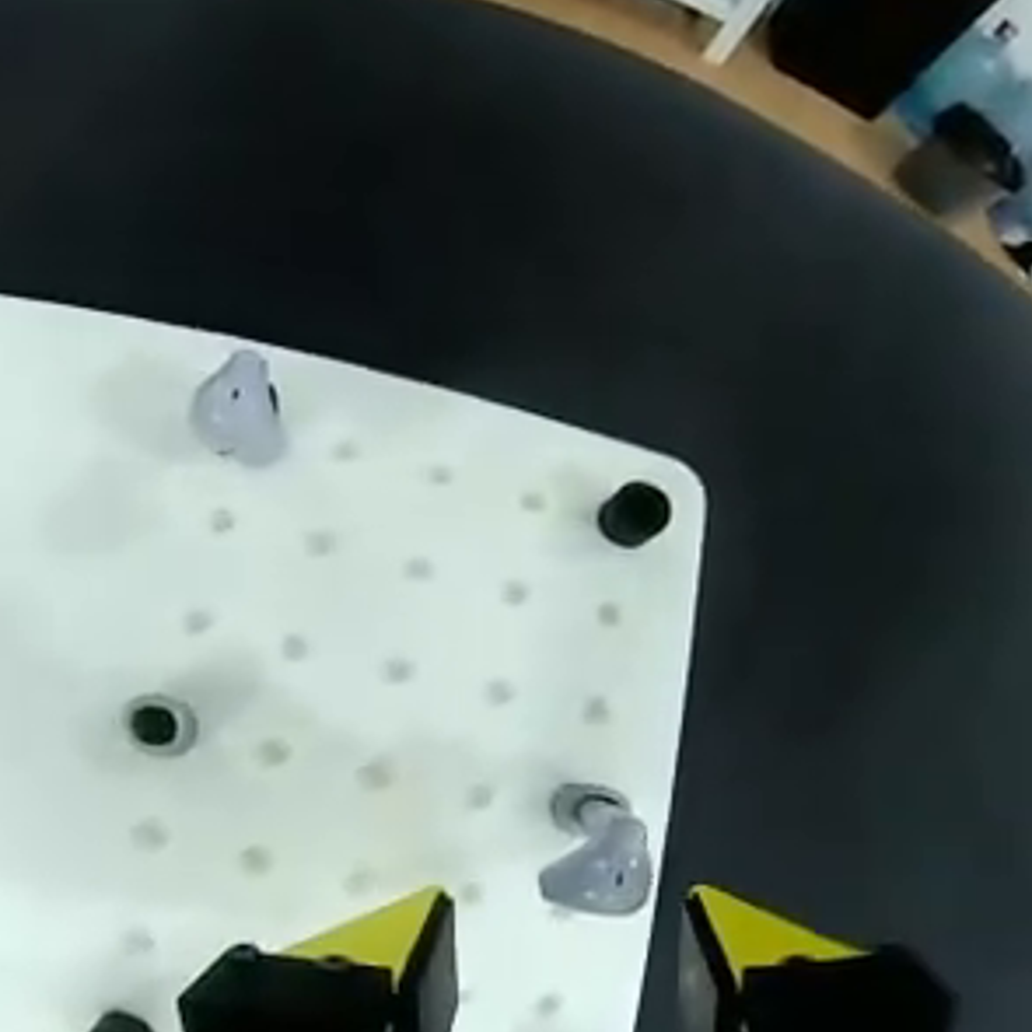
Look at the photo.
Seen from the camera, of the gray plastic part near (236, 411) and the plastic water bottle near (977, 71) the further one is the plastic water bottle.
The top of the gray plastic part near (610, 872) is four centimetres above the work surface.
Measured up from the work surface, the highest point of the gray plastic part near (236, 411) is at four centimetres.
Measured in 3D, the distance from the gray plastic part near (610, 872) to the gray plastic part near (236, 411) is nine centimetres.
